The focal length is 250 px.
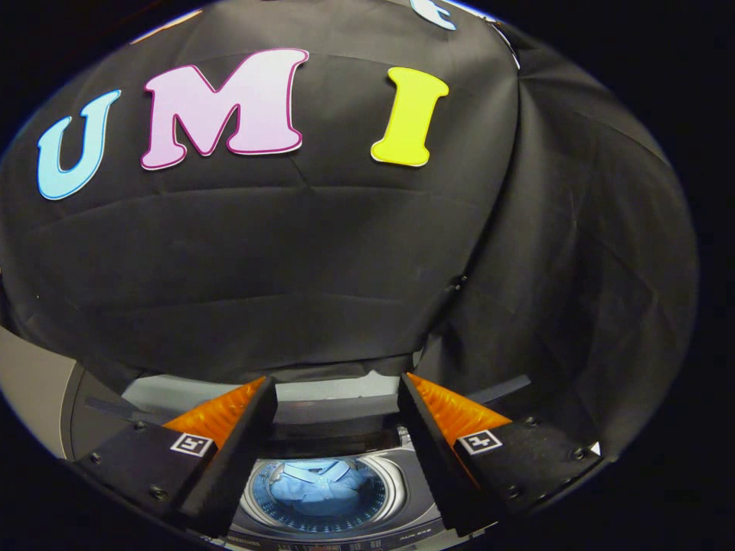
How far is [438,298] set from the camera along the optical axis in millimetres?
894

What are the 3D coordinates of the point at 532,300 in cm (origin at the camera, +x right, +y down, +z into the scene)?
(49.8, 8.1, 61.2)

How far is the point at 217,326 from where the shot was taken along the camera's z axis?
672 mm

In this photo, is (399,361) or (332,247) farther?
(399,361)

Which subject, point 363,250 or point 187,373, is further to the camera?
point 187,373

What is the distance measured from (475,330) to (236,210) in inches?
34.06

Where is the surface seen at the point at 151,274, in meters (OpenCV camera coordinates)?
(-0.587, -0.007, 0.483)

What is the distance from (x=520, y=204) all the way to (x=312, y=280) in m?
0.67

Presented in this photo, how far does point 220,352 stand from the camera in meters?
0.75

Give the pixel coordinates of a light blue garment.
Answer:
[315,480]

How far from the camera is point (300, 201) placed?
52.7cm

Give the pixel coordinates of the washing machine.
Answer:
(410, 490)

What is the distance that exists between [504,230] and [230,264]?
2.609 ft

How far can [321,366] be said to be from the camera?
1.08 meters

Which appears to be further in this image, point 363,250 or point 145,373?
point 145,373

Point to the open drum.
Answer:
(372, 490)

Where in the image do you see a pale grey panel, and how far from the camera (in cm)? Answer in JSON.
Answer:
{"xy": [181, 394], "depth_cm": 89.7}

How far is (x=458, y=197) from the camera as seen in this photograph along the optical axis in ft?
2.10

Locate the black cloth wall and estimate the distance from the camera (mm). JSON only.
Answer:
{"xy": [273, 259], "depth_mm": 600}

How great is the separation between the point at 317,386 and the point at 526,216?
1263 millimetres

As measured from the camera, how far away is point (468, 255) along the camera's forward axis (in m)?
0.79

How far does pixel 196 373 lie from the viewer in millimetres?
788
